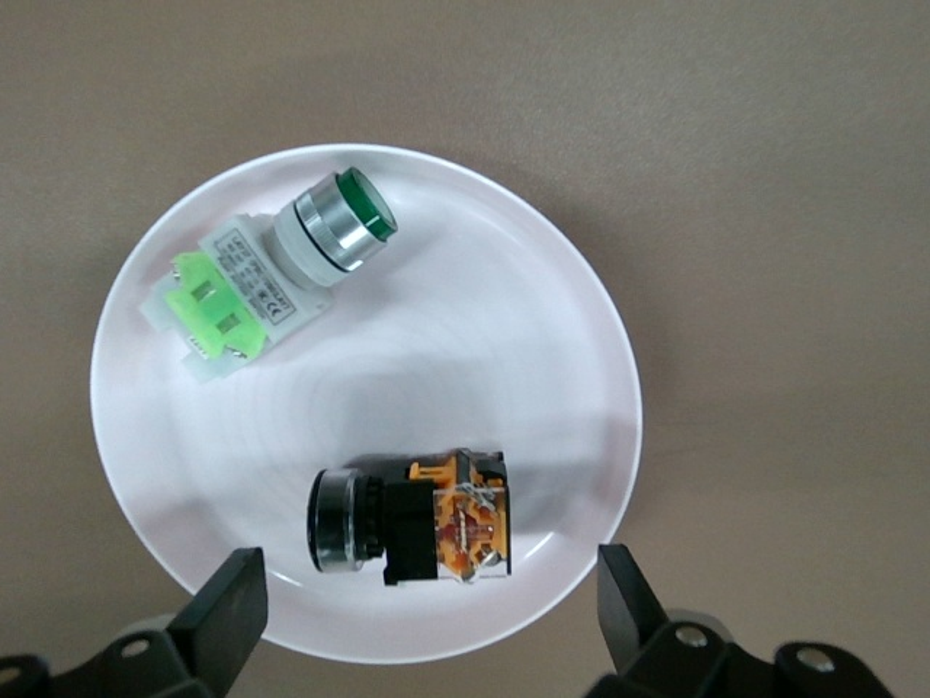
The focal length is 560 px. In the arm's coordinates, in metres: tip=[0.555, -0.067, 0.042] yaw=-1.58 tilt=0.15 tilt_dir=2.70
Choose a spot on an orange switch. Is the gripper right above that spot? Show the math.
Orange switch: pixel (411, 516)
Going straight down, the gripper lands at: (438, 518)
Offset right in the image: about -0.009 m
Offset up in the image: about 0.001 m
Image right, in the arm's axes = (cos(yaw), sin(yaw)) = (cos(-1.58), sin(-1.58)) = (-0.009, -1.000)
Image up, in the arm's axes = (-sin(yaw), cos(yaw)) = (1.000, -0.009)
Move = offset right * image right + offset up * image up = -0.009 * (-0.009, -1.000) + 0.001 * (1.000, -0.009) = (0.001, 0.009) m
Goal = tip + move = (0.555, -0.067) + (0.001, 0.009) = (0.556, -0.058) m
Length of the move = sqrt(0.001^2 + 0.009^2) = 0.009 m
Lined up (within 0.02 m)? 0.009 < 0.02, so yes
